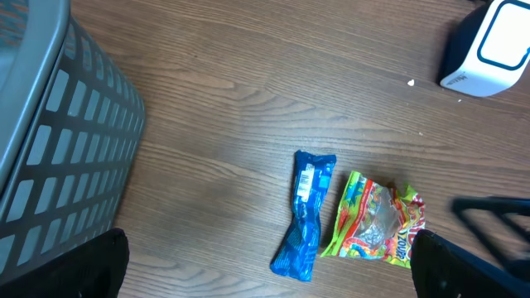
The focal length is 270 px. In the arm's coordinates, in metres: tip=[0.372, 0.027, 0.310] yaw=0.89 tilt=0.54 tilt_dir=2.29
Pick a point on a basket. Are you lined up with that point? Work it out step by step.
Basket: at (72, 110)
Going straight down, the gripper lands at: (243, 186)
Offset right in the picture ≈ -0.136 m
Offset up in the picture ≈ 0.069 m
Picture right, in the arm's axes = (cos(yaw), sin(yaw)) = (cos(0.89), sin(0.89)) = (0.629, 0.777)
Picture up, in the arm's axes = (-sin(yaw), cos(yaw)) = (-0.777, 0.629)
Move = offset right · picture right + offset up · picture up = -0.136 · (0.629, 0.777) + 0.069 · (-0.777, 0.629) = (-0.139, -0.062) m
Target = tip + move = (0.372, 0.027) + (-0.139, -0.062) = (0.233, -0.035) m
Length of the move = √((-0.139)² + (-0.062)²) = 0.152 m
Lined up (within 0.02 m)? 0.152 ≥ 0.02, so no
